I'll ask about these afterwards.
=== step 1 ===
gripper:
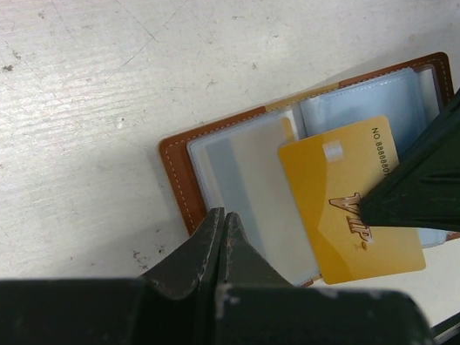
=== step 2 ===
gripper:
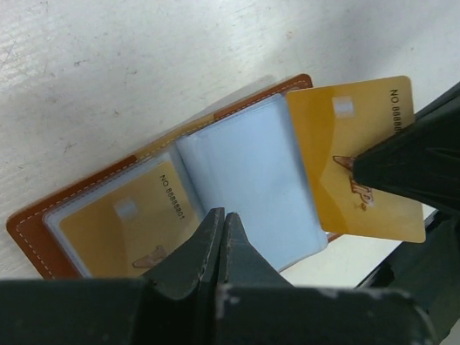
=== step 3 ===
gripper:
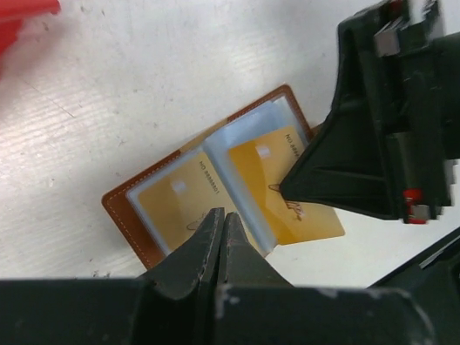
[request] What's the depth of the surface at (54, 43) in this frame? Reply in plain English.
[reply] Looking through the camera, the surface at (54, 43) is about 20.1 cm away.
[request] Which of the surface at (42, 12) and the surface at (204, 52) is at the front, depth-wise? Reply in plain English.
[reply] The surface at (42, 12) and the surface at (204, 52) differ in depth, and the closer of them is the surface at (42, 12).
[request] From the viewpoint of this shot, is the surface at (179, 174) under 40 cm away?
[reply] Yes
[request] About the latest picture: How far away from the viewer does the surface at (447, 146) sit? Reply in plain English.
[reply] From where the picture was taken, the surface at (447, 146) is about 14.7 cm away.
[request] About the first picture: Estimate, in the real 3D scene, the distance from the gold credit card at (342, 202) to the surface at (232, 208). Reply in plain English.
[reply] The direct distance between the gold credit card at (342, 202) and the surface at (232, 208) works out to 5.6 cm.
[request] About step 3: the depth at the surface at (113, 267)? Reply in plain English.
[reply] In camera coordinates, the surface at (113, 267) has a depth of 21.9 cm.
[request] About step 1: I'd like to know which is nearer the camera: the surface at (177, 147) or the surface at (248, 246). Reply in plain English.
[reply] In the depth comparison of the surface at (177, 147) and the surface at (248, 246), the closer one is the surface at (248, 246).
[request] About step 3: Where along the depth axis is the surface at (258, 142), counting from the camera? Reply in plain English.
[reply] The surface at (258, 142) has a depth from the camera of 22.5 cm.
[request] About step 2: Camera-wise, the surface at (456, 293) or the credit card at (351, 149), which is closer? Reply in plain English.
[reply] Between the surface at (456, 293) and the credit card at (351, 149), the one that comes first in depth is the credit card at (351, 149).
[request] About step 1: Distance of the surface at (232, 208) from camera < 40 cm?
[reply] Yes
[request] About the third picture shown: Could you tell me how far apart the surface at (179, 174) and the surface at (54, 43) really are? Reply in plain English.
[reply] The segment joining the surface at (179, 174) and the surface at (54, 43) has a length of 10.6 cm.
